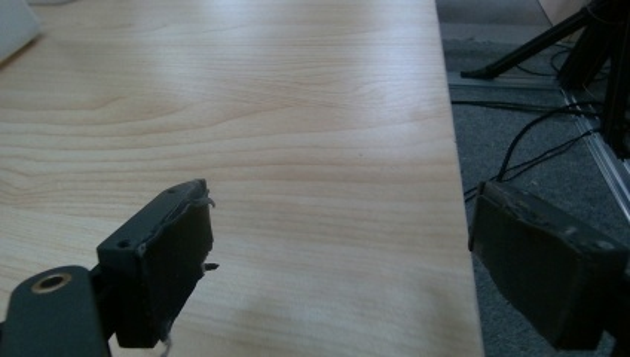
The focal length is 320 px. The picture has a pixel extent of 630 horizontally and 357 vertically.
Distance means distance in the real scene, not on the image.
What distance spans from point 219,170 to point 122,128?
72mm

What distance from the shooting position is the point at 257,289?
4.67 inches

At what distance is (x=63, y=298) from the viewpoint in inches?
2.17

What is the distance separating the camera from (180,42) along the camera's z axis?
0.802ft

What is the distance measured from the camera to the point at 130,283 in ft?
0.20

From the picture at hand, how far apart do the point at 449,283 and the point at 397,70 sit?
135mm

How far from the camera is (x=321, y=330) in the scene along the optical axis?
108 mm

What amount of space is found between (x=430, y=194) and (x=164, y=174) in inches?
4.94

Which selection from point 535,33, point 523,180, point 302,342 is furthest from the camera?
point 535,33

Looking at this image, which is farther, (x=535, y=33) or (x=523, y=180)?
(x=535, y=33)

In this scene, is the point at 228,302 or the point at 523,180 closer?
the point at 228,302

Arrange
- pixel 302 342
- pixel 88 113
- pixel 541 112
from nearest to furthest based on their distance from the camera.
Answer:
1. pixel 302 342
2. pixel 88 113
3. pixel 541 112

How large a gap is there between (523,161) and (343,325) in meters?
1.24

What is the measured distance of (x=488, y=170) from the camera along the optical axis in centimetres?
110.2

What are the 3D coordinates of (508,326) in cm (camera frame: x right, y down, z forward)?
(45.5, 34.7, 74.9)

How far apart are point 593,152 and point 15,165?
4.837 ft

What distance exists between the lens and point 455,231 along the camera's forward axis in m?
0.13

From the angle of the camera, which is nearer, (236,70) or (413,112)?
(413,112)

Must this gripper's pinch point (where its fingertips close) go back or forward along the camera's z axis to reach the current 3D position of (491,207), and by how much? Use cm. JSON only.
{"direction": "back", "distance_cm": 2.9}

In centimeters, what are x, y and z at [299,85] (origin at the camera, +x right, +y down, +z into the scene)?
(-0.9, -5.7, 19.7)

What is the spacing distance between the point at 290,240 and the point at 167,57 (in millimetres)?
179

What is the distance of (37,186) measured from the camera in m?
0.16

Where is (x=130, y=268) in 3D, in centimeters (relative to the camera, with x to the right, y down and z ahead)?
(-3.5, 1.7, 6.2)

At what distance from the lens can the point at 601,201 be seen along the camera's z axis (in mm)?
992

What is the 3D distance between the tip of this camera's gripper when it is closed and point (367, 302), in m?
0.04

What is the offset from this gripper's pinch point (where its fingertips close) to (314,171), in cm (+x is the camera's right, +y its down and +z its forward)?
(-0.9, -1.0, 4.0)

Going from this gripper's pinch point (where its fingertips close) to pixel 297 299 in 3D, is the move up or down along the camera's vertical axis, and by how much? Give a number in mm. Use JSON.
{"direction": "down", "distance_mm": 37}
